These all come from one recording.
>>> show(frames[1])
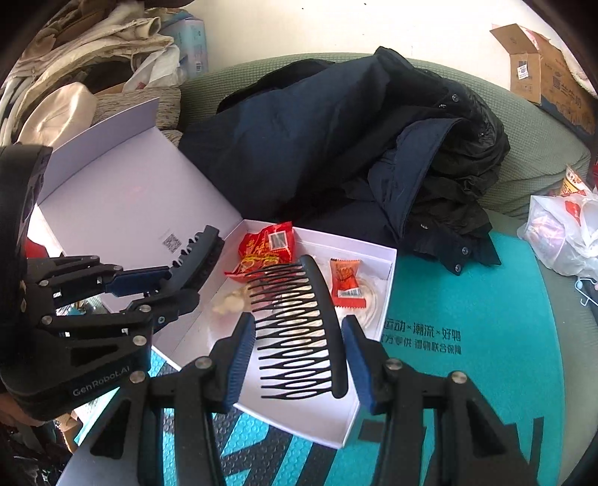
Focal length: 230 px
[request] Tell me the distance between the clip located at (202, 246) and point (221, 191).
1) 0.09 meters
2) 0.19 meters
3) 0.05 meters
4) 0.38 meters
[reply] 2)
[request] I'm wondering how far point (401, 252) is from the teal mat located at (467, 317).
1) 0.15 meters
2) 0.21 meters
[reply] 1)
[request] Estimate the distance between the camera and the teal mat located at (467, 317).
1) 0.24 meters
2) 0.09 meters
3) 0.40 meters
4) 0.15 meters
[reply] 1)
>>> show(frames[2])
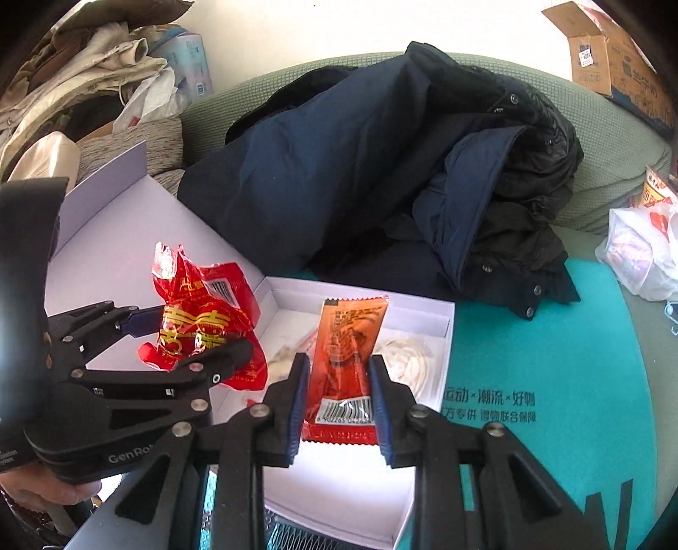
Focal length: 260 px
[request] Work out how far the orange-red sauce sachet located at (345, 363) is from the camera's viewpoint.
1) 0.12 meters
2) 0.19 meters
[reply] 1)
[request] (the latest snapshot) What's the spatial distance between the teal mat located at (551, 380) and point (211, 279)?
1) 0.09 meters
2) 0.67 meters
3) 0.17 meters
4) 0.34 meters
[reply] 4)
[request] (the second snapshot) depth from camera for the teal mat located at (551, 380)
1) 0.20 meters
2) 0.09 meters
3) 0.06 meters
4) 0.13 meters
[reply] 1)
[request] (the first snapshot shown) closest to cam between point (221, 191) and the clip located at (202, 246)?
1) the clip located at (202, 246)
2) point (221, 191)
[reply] 1)
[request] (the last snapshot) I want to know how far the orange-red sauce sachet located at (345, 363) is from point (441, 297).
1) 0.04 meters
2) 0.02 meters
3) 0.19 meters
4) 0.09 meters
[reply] 3)
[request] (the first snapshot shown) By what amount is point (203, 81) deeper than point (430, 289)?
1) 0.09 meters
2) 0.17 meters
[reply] 2)
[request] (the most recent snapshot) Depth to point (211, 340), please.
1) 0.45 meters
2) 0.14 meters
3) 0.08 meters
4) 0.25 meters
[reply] 2)
